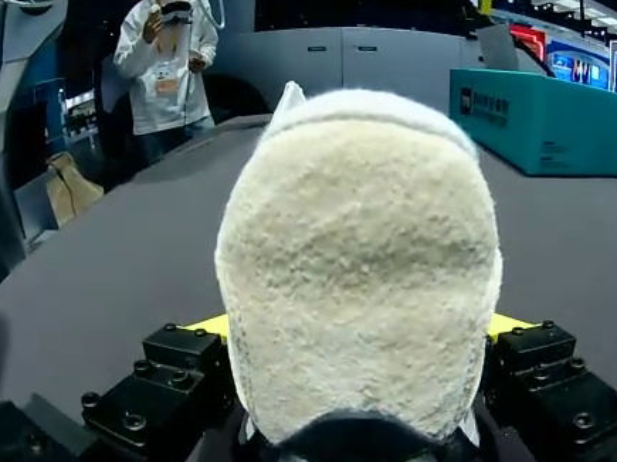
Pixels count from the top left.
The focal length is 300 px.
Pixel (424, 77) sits 2.16 m from the camera.
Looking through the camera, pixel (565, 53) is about 3.10 m away.
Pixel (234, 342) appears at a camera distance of 0.07 m.
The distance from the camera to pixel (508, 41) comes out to 0.53 m.
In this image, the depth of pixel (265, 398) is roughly 0.06 m.
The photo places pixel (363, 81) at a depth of 2.25 m.
